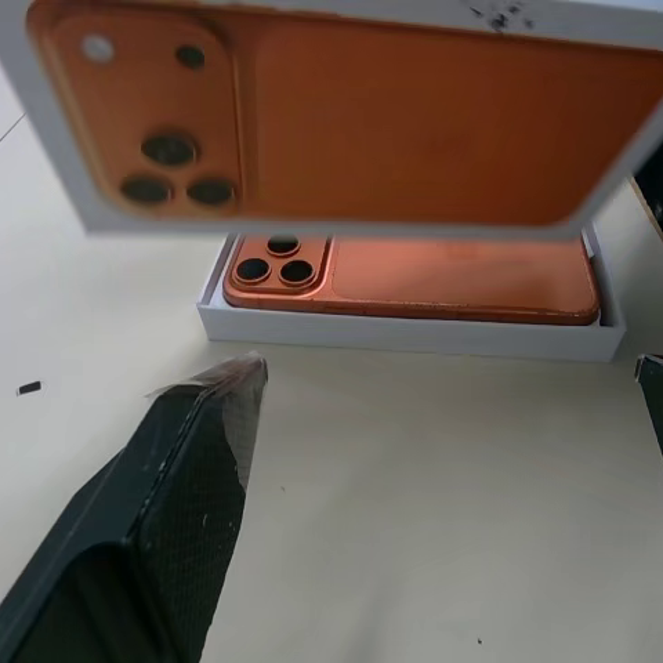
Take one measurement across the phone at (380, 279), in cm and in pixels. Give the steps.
Real span ≈ 16.0 cm
Opposite edges: (225, 278), (594, 282)
Span in pixels = √((594 − 225)² + (282 − 278)²) = 369 px
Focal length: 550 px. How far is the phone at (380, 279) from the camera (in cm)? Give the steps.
Depth = focal length × real span / span in pixels = 550 × 16.0 / 369 = 23.8 cm
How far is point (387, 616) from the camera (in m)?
0.165
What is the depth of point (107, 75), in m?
0.122
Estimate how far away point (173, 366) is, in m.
0.229
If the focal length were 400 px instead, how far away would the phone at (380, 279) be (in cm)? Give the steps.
Depth = focal length × real span / span in pixels = 400 × 16.0 / 369 = 17.3 cm
